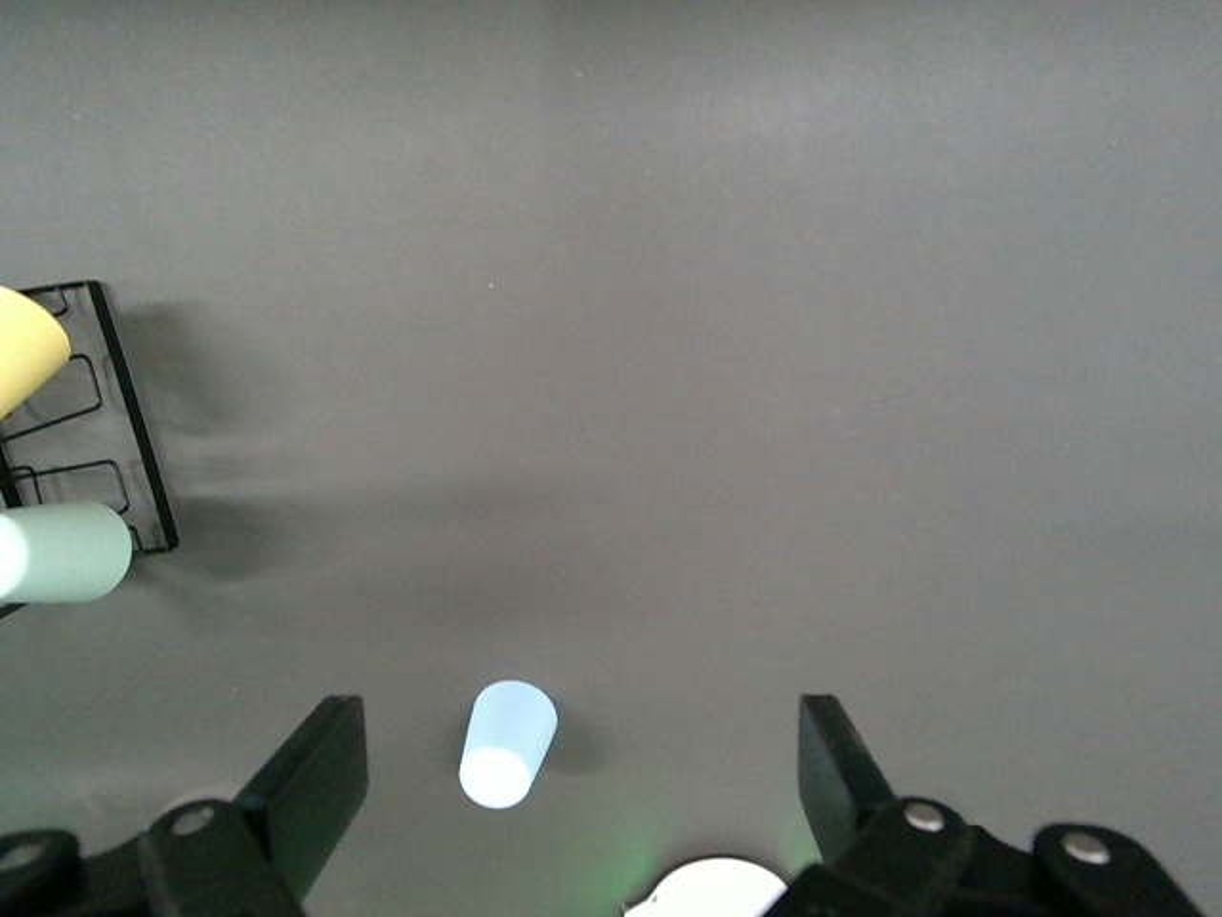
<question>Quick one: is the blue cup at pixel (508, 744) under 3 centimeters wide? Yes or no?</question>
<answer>no</answer>
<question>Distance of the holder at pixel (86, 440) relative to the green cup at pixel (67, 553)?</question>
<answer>15 centimeters</answer>
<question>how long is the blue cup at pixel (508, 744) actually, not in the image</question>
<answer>11 centimeters</answer>
